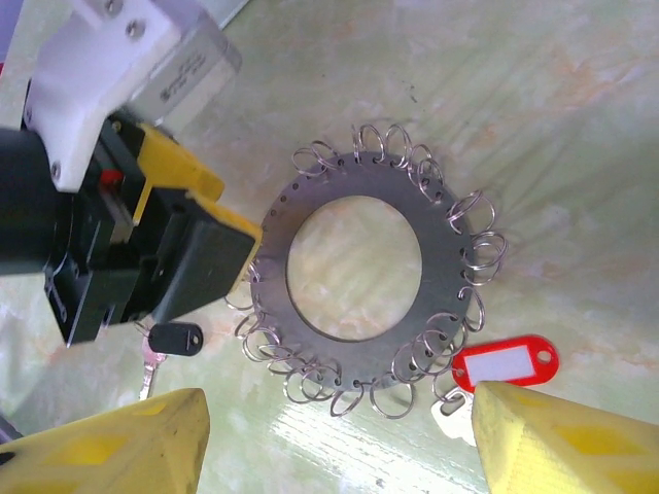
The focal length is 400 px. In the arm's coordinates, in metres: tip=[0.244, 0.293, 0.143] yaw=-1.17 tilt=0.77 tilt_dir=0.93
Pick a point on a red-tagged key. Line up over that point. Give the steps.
Red-tagged key: at (505, 362)
Spot straight below the gripper: (448, 362)
Error right in the image ≈ 0.027 m
Error up in the image ≈ -0.001 m
Image right, in the arm's axes = (cos(yaw), sin(yaw)) = (cos(-1.17), sin(-1.17)) = (0.390, -0.921)
Image up, in the arm's axes = (-sin(yaw), cos(yaw)) = (0.921, 0.390)
Move = error right · image right + error up · image up = 0.027 · (0.390, -0.921) + (-0.001) · (0.921, 0.390) = (0.010, -0.025) m
Target = tip + move = (0.244, 0.293) + (0.010, -0.025) = (0.254, 0.268) m
Length of the move = √(0.010² + (-0.025)²) = 0.027 m
Already lined up (within 0.02 m)? 0.027 ≥ 0.02, so no
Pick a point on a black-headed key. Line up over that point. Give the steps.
Black-headed key: at (175, 338)
Spot straight below the gripper: (448, 362)
Error right in the image ≈ -0.189 m
Error up in the image ≈ 0.014 m
Image right, in the arm's axes = (cos(yaw), sin(yaw)) = (cos(-1.17), sin(-1.17)) = (0.390, -0.921)
Image up, in the arm's axes = (-sin(yaw), cos(yaw)) = (0.921, 0.390)
Move = error right · image right + error up · image up = -0.189 · (0.390, -0.921) + 0.014 · (0.921, 0.390) = (-0.061, 0.180) m
Target = tip + move = (0.244, 0.293) + (-0.061, 0.180) = (0.183, 0.473) m
Length of the move = √((-0.061)² + 0.180²) = 0.190 m
Already lined up (within 0.02 m)? 0.190 ≥ 0.02, so no
